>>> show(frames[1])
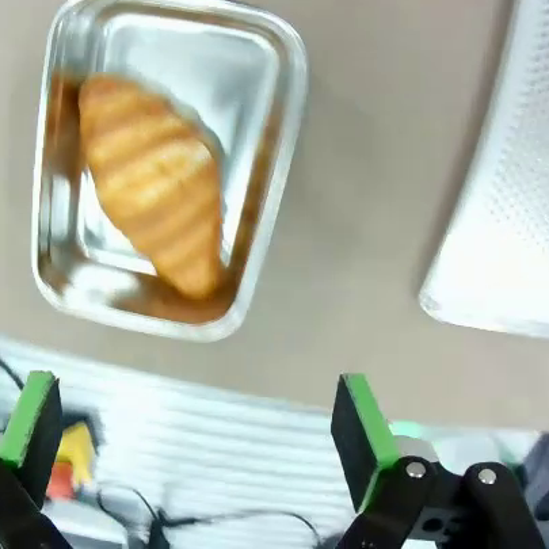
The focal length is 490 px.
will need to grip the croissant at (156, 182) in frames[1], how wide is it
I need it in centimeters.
7.2 cm
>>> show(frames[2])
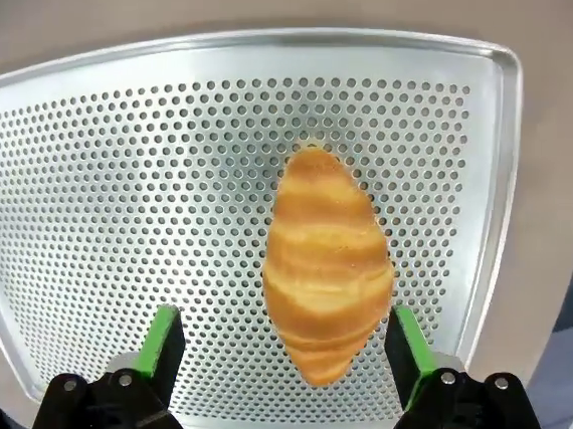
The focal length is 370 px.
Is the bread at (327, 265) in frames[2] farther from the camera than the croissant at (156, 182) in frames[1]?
No
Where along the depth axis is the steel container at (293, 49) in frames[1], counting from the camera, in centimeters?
21.0 cm
